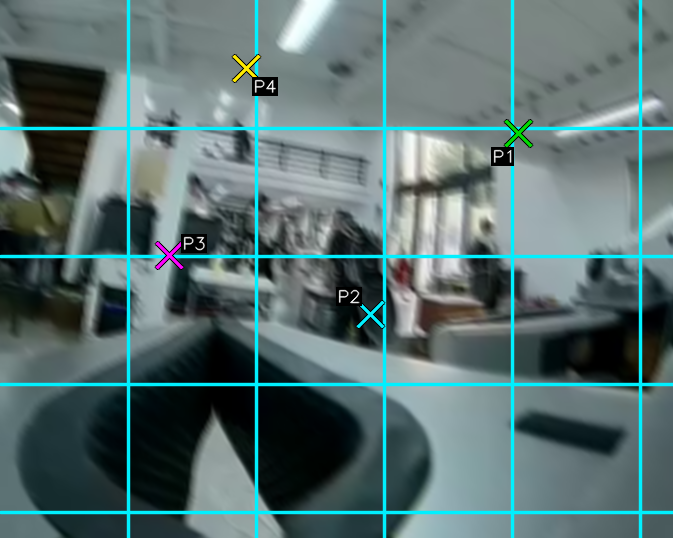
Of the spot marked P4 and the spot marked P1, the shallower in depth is the spot marked P4.
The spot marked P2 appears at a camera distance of 284 centimetres.
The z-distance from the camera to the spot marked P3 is 286 centimetres.
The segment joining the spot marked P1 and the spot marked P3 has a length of 469 centimetres.
